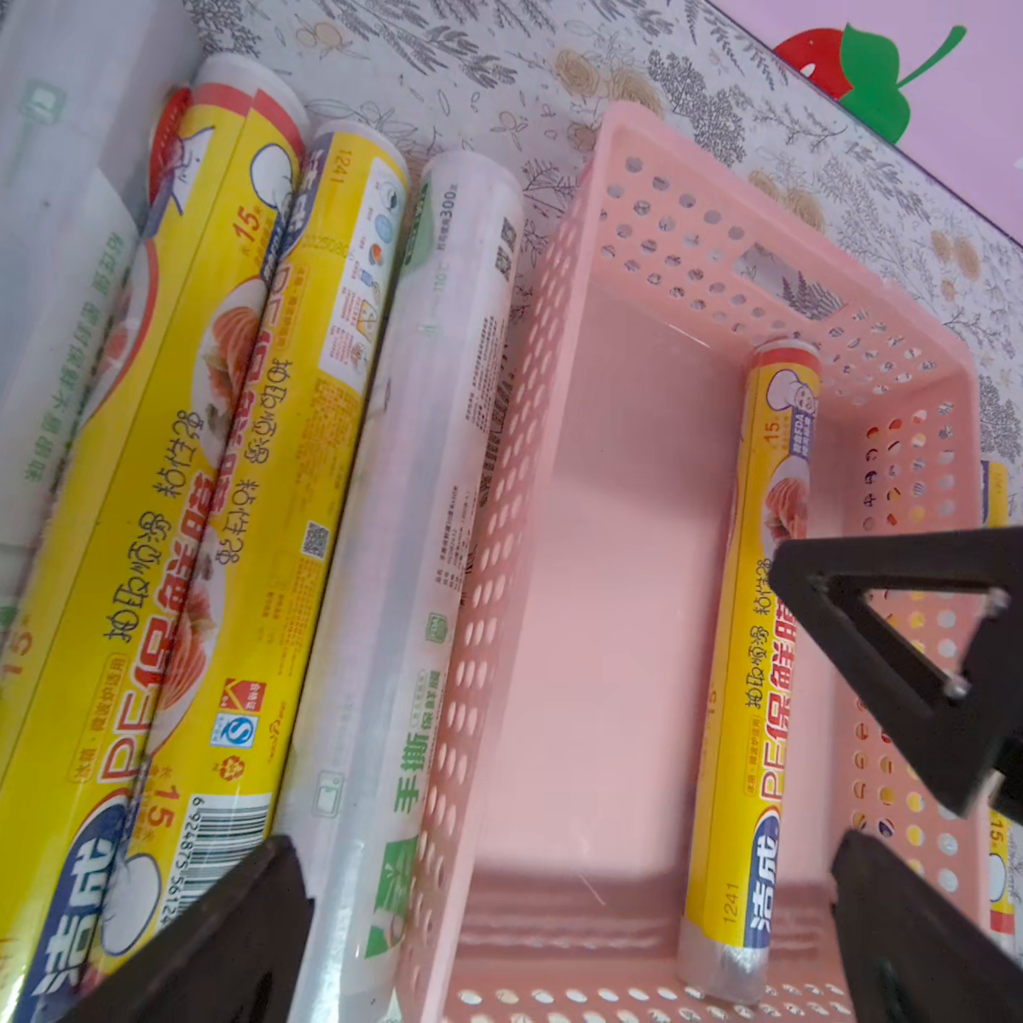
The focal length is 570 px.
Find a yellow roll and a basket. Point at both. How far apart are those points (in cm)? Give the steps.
Yellow roll: at (748, 708), depth ≈ 27.1 cm
Basket: at (515, 532), depth ≈ 18.9 cm
Difference in the image plane ≈ 12.8 cm
Depth difference = 27.1 - 18.9 = 8.2 cm
Straight-line distance = √(difference in the image plane² + depth difference²) = √(12.8² + 8.2²) = 15.2 cm
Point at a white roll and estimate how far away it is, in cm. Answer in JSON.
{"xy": [411, 532], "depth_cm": 20.2}
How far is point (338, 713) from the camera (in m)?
0.19
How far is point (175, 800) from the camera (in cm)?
16.5
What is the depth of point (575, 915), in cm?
24.8
